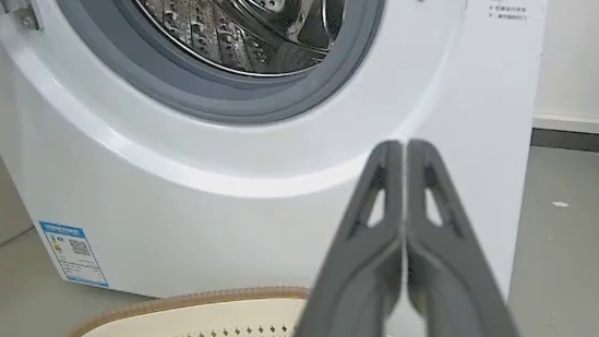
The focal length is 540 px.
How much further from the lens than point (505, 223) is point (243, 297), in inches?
Around 4.1 inches.
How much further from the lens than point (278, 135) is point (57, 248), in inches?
Around 9.1 inches.
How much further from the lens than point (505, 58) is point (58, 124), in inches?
Around 9.2 inches.
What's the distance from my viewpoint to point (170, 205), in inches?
Around 25.8 inches.
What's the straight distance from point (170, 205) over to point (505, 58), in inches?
Around 16.4 inches.
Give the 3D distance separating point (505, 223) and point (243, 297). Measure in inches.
Around 11.3 inches.
